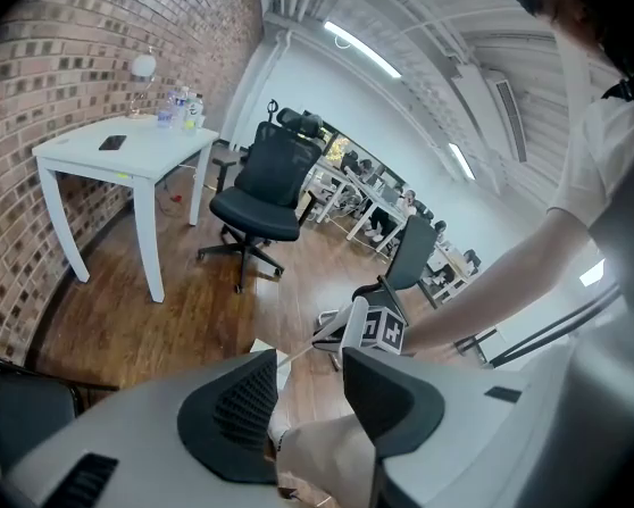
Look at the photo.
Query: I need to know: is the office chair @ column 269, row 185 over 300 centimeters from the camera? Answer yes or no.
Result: No.
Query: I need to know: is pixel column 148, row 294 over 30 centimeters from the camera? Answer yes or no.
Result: Yes.
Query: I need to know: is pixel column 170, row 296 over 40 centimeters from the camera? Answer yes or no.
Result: Yes.
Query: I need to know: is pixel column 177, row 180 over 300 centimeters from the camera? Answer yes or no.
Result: No.
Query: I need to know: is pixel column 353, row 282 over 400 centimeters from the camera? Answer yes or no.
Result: No.
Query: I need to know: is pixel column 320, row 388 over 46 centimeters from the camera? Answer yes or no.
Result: Yes.
